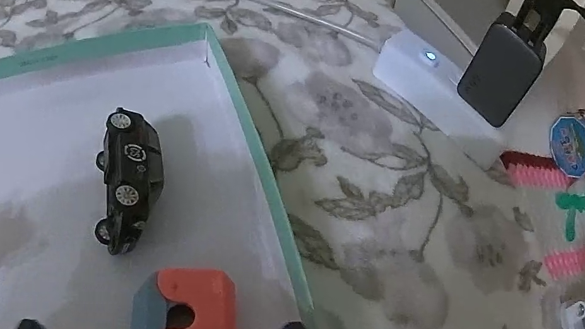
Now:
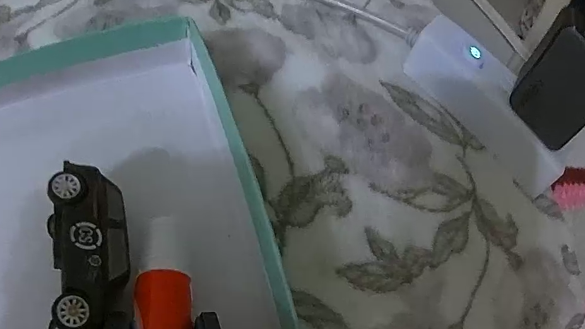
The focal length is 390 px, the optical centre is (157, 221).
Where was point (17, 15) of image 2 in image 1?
[63, 18]
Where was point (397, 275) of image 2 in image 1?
[364, 210]
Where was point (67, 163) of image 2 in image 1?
[120, 109]
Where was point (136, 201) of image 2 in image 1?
[164, 149]
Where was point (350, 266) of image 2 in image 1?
[326, 200]
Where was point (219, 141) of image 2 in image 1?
[229, 112]
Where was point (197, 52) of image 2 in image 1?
[213, 50]
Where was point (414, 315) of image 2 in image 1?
[379, 238]
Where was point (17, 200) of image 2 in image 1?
[70, 146]
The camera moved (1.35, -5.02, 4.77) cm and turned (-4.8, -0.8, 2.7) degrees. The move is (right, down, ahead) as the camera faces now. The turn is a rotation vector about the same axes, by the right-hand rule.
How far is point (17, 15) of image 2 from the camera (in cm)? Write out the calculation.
Same point in image 1: (63, 18)
Lens distortion: too large to triangulate
Depth ≈ 23.6 cm
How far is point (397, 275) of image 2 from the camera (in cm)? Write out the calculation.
Same point in image 1: (364, 210)
Lens distortion: too large to triangulate
Depth ≈ 13.9 cm
